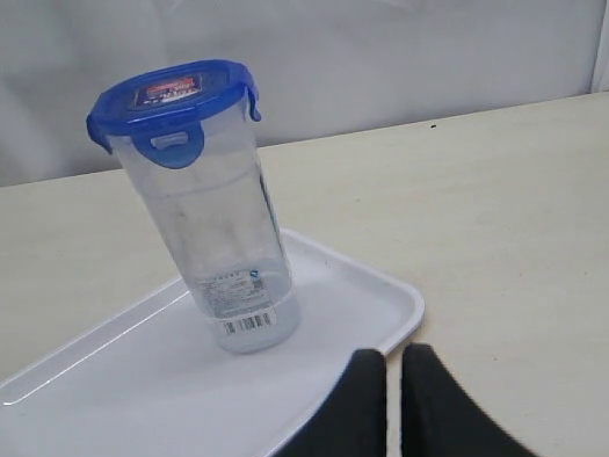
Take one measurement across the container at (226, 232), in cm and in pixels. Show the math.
True span ≈ 14.8 cm
Edge pixels: (164, 68), (210, 318)
Span in the image = √((210 - 164)² + (318 - 68)²) = 254 px
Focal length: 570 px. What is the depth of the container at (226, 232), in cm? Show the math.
Distance = focal length × true span / span in the image = 570 × 14.8 / 254 = 33.2 cm
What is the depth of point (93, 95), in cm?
65.7
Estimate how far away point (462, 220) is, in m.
0.49
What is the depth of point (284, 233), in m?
0.50
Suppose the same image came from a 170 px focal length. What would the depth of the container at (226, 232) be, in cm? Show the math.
Distance = focal length × true span / span in the image = 170 × 14.8 / 254 = 9.9 cm
